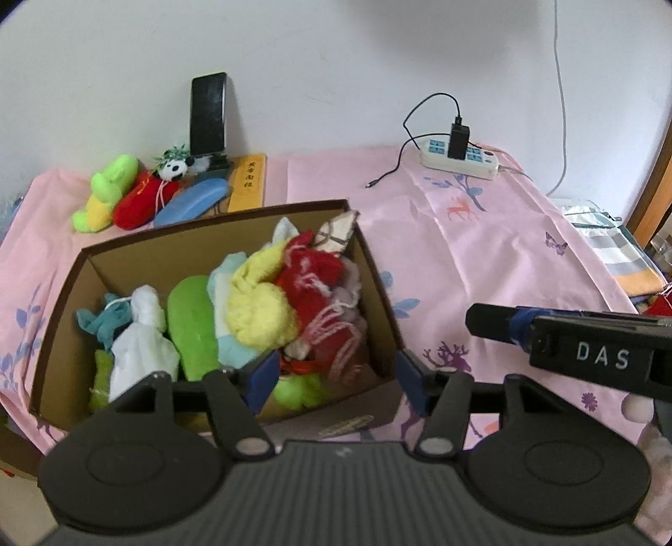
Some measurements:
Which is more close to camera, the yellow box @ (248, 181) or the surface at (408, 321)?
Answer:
the surface at (408, 321)
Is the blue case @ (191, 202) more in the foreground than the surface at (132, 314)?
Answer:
no
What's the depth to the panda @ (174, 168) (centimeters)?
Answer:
approximately 49.3 centimeters
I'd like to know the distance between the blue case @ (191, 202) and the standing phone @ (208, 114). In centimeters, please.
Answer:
approximately 18.8 centimeters
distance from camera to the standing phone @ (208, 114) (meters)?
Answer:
approximately 0.480 meters
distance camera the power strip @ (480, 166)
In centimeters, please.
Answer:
approximately 56.7 centimeters
